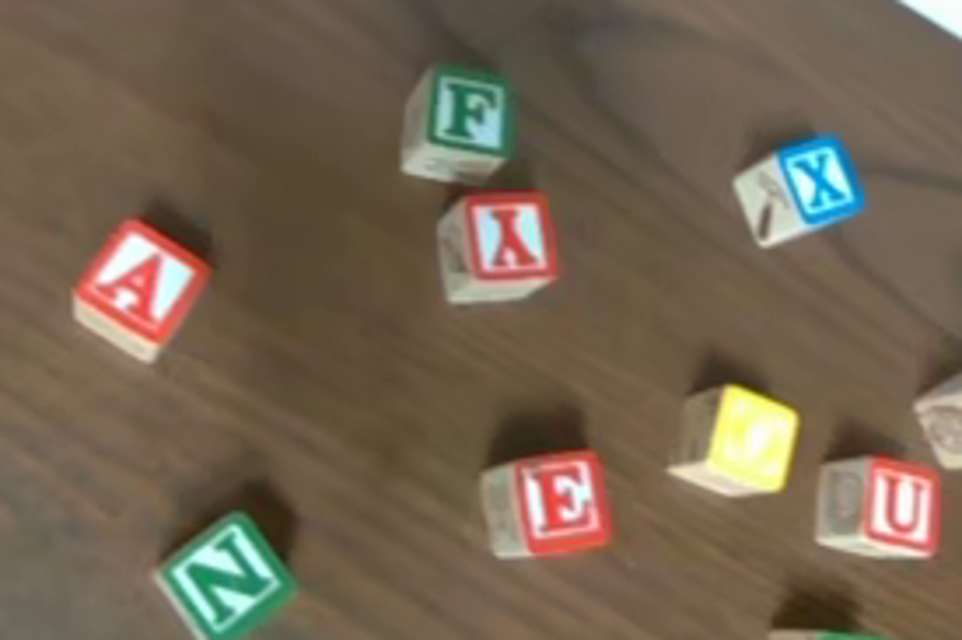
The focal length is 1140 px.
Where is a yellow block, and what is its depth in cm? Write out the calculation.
Location: (750, 445)
Edges: (742, 485), (763, 400)
Span in the image = √((763 - 742)² + (485 - 400)²) = 88 px
Actual span ≈ 3.0 cm
Distance = focal length × actual span / span in the image = 1140 × 3.0 / 88 = 38.9 cm
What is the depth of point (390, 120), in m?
0.413
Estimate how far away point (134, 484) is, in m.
0.355
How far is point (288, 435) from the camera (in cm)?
37.4
